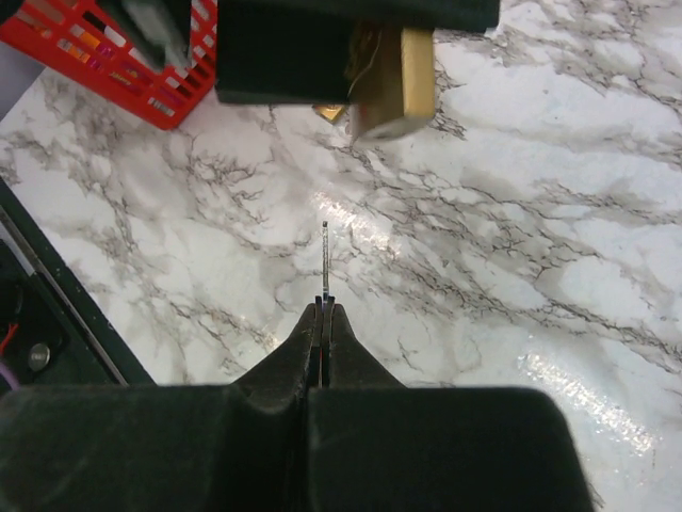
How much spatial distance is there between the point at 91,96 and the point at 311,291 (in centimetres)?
41.8

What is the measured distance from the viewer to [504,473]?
0.030 metres

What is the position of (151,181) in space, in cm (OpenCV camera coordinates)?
(-22.2, -8.8, 48.1)

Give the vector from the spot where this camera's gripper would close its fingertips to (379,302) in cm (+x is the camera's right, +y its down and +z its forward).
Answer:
(3.8, 2.0, 22.3)

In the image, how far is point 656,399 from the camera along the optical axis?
0.298 metres

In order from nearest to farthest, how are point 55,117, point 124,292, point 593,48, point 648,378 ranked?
point 648,378
point 593,48
point 124,292
point 55,117

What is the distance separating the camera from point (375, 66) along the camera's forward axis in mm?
121

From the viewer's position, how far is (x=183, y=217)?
457mm

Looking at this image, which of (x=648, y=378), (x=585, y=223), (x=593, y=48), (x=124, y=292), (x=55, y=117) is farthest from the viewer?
(x=55, y=117)

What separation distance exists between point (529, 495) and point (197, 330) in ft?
1.394

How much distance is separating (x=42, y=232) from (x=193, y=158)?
22.7cm

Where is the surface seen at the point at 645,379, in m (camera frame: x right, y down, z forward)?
(0.221, 0.088, 0.302)

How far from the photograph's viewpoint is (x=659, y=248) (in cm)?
31.9

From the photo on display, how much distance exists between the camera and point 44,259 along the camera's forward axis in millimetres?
506

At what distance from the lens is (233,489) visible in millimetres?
40

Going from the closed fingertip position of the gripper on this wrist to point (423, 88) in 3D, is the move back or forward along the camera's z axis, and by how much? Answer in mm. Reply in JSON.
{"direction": "back", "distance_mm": 46}

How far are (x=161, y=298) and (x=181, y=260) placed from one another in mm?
45

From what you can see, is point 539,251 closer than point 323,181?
Yes

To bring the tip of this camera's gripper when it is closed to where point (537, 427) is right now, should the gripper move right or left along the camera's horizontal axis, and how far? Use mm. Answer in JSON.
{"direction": "right", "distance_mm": 21}

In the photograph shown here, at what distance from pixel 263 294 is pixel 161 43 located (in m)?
0.307

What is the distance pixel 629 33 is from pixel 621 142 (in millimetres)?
104

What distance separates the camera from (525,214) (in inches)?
13.91

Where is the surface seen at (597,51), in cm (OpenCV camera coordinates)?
(22.6, -18.4, 36.8)

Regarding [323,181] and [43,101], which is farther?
[43,101]

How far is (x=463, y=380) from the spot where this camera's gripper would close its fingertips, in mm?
229

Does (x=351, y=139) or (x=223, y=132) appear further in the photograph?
(x=223, y=132)

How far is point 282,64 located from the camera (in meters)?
0.158
